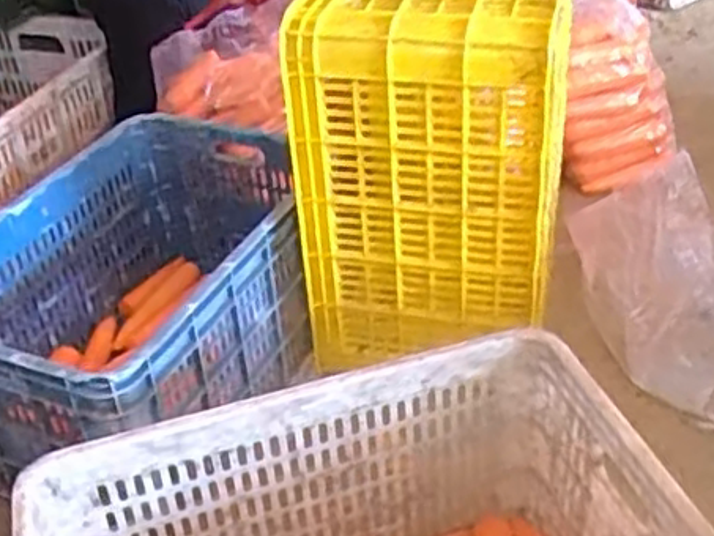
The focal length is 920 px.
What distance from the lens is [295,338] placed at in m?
1.309

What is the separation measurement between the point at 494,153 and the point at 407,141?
0.101 metres

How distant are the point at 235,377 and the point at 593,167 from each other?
32.42 inches

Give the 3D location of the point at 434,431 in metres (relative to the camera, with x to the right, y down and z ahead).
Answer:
(0.082, 0.171, 0.972)

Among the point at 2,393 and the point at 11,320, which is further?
the point at 11,320

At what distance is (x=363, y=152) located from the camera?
108.9 cm

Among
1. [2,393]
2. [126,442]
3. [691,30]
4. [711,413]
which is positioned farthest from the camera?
[691,30]

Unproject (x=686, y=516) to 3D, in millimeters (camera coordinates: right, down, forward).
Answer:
(264, 198, 737)

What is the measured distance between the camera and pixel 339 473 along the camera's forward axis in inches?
37.65

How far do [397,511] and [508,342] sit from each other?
235 mm

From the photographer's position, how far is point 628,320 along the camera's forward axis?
133.1 cm

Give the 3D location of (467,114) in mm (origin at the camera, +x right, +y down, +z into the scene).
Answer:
(122, -170, 1013)

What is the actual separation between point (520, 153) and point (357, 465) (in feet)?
1.273

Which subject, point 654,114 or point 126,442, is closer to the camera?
point 126,442

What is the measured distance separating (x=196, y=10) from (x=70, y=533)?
103.2 cm

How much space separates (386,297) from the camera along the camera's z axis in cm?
122.5

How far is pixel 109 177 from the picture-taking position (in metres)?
1.405

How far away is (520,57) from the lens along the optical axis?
97.7 cm

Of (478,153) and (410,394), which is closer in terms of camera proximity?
(410,394)

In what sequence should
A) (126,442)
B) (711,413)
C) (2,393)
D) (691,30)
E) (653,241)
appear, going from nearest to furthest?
(126,442) → (2,393) → (711,413) → (653,241) → (691,30)

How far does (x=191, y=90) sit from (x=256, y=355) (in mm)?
520

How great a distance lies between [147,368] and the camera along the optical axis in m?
0.972

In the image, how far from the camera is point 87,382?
3.096ft
